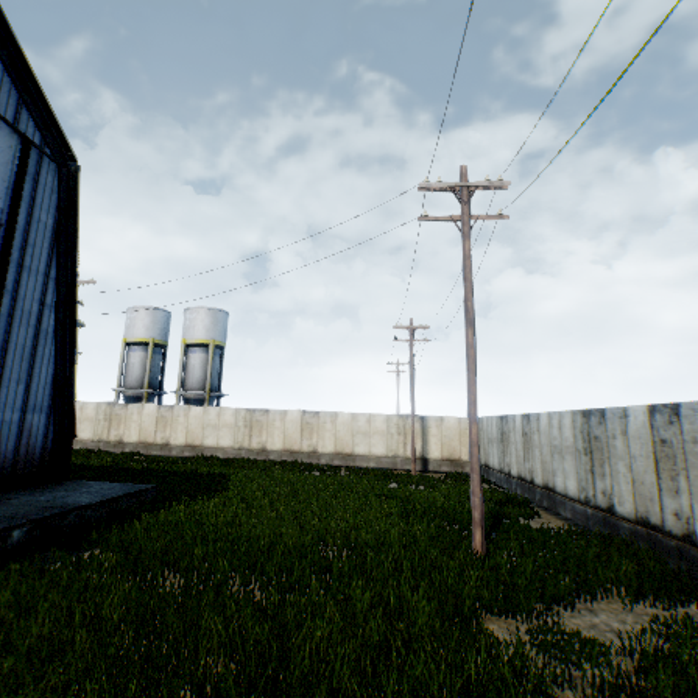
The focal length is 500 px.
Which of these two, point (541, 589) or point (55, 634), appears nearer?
point (55, 634)

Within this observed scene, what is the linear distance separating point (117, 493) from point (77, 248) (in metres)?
8.42

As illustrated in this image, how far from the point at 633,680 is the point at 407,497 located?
14.0m

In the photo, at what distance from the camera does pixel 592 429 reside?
16.5 m

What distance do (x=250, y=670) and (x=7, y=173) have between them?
48.1ft

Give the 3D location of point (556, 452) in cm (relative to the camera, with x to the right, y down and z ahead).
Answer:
(747, 367, 1962)

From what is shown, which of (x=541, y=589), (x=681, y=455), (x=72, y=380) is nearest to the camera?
(x=541, y=589)

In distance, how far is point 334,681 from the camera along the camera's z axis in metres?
5.78

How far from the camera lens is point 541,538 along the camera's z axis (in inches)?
584

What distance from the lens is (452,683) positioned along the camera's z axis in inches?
228

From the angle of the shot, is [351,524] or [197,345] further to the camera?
[197,345]

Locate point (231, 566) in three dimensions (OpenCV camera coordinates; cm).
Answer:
(-230, 410, 980)

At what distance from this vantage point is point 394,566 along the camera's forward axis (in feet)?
33.7

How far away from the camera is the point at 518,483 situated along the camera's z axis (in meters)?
24.7

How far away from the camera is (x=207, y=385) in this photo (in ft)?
142

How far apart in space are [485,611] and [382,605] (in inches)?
78.3

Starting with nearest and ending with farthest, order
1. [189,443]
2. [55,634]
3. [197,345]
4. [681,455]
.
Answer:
[55,634]
[681,455]
[189,443]
[197,345]

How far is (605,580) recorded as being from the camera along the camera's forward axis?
10989 millimetres

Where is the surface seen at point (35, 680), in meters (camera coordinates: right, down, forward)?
(-3.17, 3.30, 5.07)

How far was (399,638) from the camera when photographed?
6.95 meters

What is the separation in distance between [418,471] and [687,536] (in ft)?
82.8

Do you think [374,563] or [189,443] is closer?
[374,563]

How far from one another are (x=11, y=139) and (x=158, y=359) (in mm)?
33487
